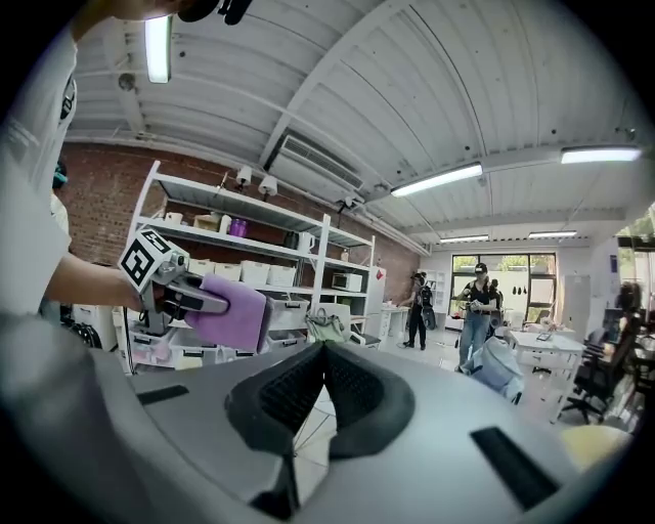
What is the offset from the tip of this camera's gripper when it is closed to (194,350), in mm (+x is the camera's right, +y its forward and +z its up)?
(-1049, 810, -623)

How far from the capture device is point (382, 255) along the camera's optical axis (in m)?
3.768

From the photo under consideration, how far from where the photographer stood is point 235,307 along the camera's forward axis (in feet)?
0.788

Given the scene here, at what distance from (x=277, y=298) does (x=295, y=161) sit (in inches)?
66.97

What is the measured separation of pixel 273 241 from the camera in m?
2.156

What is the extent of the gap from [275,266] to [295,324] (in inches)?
26.91

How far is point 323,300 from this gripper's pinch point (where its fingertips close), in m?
2.467

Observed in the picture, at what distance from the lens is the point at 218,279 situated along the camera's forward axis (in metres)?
0.235

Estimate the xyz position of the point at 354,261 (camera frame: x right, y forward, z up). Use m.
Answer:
(0.568, 3.172, 0.092)

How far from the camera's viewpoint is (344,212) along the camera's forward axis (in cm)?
292.9

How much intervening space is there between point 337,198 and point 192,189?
205.7 centimetres

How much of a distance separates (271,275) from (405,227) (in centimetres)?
387.4

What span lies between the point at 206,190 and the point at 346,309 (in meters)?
2.002

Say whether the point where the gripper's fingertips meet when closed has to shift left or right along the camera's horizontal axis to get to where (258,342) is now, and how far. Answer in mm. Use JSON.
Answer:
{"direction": "left", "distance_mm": 118}

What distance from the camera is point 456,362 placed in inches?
76.13

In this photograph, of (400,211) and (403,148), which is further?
(400,211)

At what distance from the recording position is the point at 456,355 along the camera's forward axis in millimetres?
2203

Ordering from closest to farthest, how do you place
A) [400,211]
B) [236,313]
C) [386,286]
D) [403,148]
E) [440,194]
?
[236,313] < [403,148] < [440,194] < [400,211] < [386,286]

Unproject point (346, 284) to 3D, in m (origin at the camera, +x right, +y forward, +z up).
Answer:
(0.287, 2.288, -0.271)

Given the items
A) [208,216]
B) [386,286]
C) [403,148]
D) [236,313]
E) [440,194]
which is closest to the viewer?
[236,313]

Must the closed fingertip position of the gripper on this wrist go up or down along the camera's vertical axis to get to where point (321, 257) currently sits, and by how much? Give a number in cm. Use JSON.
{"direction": "up", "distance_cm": 15.9}

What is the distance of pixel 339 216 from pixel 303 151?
4.353ft

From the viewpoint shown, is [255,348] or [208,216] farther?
[208,216]

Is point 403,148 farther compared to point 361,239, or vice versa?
point 361,239

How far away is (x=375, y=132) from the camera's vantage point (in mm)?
1426

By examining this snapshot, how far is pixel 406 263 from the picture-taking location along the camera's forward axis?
4556mm

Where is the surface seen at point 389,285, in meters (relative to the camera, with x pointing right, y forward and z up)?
(1.671, 3.974, -0.513)
